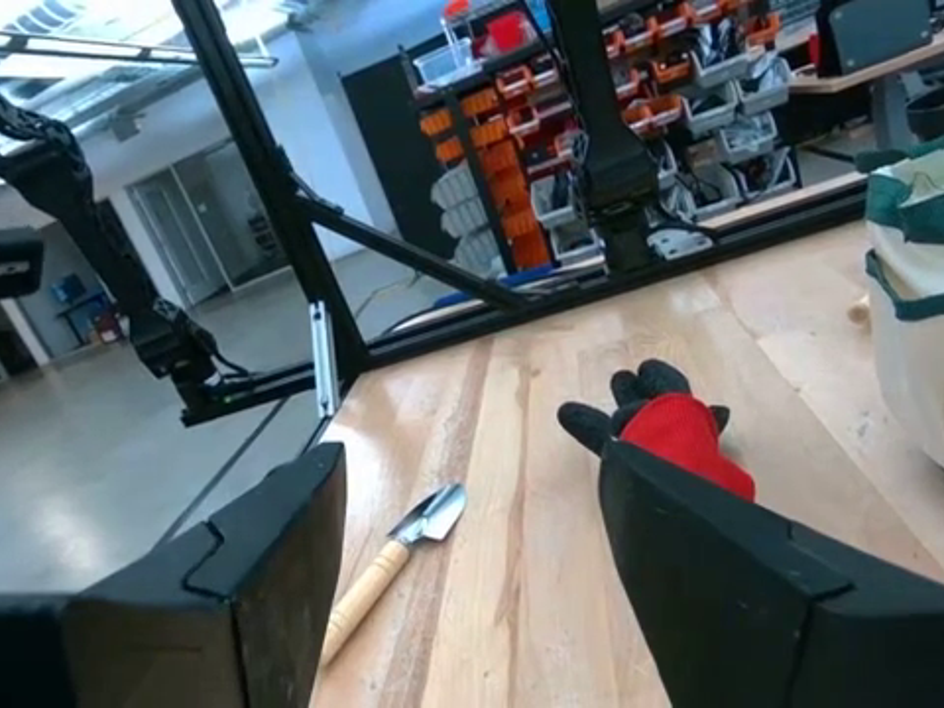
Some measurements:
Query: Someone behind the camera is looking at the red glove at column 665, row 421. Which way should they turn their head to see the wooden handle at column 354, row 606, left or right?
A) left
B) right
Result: A
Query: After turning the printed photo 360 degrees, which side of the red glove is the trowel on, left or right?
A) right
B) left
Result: B
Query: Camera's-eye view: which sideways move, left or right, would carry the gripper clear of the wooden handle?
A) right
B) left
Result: A
